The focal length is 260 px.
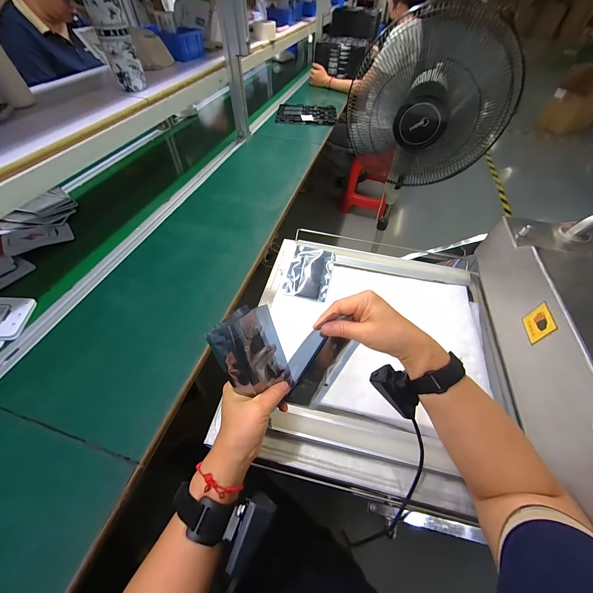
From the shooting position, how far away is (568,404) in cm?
31.2

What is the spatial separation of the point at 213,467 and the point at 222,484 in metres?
0.019

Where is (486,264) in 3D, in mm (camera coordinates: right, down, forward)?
(397, -66, 536)

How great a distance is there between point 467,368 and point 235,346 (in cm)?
41.9

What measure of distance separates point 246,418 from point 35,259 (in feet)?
2.119

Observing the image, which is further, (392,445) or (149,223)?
(149,223)

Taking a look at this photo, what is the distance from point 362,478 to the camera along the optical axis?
1.246 ft

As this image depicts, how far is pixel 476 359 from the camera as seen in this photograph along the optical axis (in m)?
0.463

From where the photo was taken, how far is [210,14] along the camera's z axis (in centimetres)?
82.7

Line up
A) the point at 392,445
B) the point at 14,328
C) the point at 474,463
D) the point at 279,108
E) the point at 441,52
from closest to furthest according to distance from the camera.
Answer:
1. the point at 474,463
2. the point at 392,445
3. the point at 14,328
4. the point at 279,108
5. the point at 441,52

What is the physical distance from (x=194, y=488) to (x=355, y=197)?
1.839 m

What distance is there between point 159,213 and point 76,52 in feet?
3.322

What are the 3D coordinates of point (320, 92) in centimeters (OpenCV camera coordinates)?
(13.3, -113.3, 142.6)

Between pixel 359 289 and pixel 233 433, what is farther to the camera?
pixel 359 289

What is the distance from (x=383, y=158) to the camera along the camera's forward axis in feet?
5.009

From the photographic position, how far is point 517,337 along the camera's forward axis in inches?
16.37

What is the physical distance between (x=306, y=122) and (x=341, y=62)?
22.03 inches

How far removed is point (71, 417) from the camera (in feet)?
1.309

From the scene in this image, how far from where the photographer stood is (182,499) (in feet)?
0.918

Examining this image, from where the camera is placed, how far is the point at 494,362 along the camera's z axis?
0.492 metres

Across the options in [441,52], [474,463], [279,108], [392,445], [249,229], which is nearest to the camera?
[474,463]

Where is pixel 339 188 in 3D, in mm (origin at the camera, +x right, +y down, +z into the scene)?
(314, -802, 1898)

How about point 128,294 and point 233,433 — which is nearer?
point 233,433
